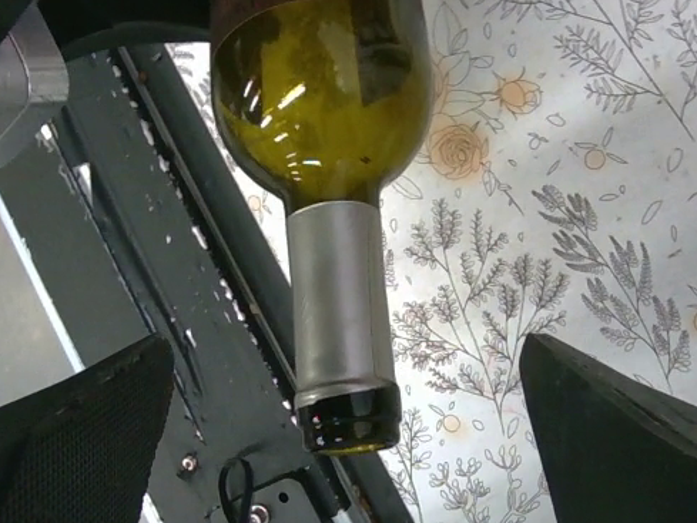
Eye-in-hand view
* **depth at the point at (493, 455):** 31.2 centimeters
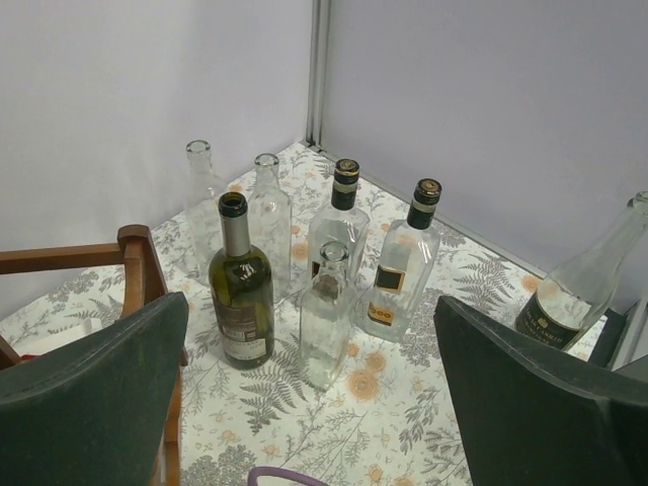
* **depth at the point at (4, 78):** 49.6 centimeters
